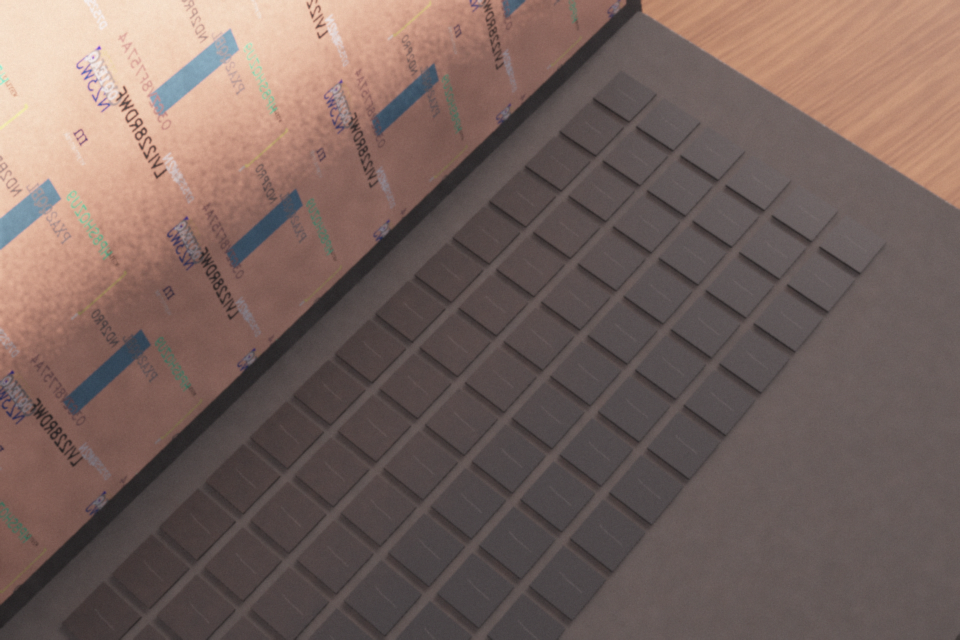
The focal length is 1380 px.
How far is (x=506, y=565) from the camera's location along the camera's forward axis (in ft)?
1.320

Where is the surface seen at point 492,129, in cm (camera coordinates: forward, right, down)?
(46.7, 0.4, -6.5)

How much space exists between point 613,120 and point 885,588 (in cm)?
18.2

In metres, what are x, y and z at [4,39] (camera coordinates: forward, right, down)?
(0.306, -0.106, -0.062)

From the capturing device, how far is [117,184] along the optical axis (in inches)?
13.80

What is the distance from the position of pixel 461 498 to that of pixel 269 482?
0.058 meters

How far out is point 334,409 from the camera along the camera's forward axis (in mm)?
426

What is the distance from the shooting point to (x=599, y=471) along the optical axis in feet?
1.367

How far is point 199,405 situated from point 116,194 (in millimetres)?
86

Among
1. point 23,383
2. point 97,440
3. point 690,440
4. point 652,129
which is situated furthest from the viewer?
point 652,129

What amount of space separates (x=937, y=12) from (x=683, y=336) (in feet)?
0.599

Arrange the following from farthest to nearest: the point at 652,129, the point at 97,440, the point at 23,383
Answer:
the point at 652,129
the point at 97,440
the point at 23,383

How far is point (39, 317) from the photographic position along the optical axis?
0.351m

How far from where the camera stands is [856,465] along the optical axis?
1.374 ft

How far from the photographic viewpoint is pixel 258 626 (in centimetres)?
39.4

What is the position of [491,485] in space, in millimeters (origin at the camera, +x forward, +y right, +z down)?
(415, 3, 50)

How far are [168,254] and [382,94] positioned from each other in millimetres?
84

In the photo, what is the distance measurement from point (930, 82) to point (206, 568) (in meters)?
0.310

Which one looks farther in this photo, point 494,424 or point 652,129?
point 652,129

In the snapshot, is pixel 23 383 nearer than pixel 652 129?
Yes

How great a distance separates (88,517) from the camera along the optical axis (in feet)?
1.312

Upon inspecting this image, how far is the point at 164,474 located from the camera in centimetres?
41.7

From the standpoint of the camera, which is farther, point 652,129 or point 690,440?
point 652,129
